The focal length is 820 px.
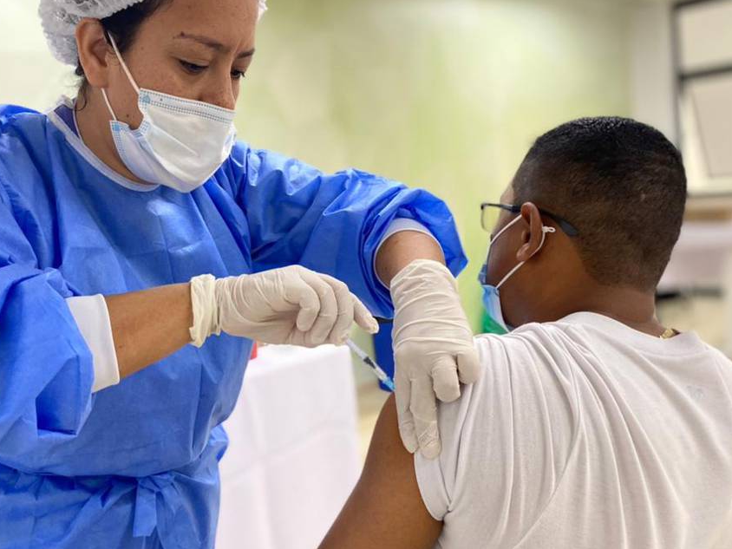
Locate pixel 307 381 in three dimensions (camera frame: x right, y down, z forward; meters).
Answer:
(-0.14, 0.26, 2.03)

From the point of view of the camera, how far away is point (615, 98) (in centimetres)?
689

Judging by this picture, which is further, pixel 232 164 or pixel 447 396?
pixel 232 164

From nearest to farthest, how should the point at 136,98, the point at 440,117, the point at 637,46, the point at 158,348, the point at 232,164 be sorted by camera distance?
the point at 158,348 → the point at 136,98 → the point at 232,164 → the point at 440,117 → the point at 637,46

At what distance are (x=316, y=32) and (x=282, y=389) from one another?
6.08 feet

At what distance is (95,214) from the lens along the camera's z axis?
968 millimetres

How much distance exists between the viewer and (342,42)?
11.4 feet

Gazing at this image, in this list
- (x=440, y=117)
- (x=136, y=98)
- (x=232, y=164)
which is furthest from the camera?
(x=440, y=117)

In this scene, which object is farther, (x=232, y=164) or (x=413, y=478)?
(x=232, y=164)

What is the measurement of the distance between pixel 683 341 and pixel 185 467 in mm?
615

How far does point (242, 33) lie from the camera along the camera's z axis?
97 cm

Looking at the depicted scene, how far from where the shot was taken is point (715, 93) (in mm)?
8148

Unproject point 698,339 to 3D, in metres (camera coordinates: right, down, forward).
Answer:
(0.38, 0.08, 0.97)

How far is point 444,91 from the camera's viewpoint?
3906mm

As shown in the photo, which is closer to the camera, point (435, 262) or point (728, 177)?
point (435, 262)

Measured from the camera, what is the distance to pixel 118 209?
0.98 m

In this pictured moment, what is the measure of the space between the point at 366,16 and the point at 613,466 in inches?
122

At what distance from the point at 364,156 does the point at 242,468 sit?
183 centimetres

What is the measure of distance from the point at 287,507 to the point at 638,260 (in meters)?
1.24

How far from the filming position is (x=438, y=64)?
3956 millimetres

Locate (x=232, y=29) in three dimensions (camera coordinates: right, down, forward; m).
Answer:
(-0.16, -0.29, 0.96)

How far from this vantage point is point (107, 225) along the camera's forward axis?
0.97 metres

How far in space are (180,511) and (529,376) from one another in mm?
456
